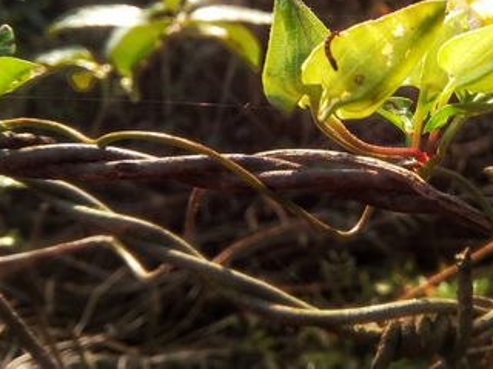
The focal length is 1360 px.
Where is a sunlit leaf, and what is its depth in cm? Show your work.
Position in the image: (372, 59)
Endpoints: (319, 103), (446, 3)
Span in the image = √((446 - 319)² + (103 - 3)²) = 162 px
True span ≈ 4.0 cm
Depth = focal length × true span / span in the image = 1360 × 4.0 / 162 = 33.6 cm
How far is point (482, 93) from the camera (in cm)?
35.2
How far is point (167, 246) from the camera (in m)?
0.42
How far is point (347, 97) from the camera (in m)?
0.34
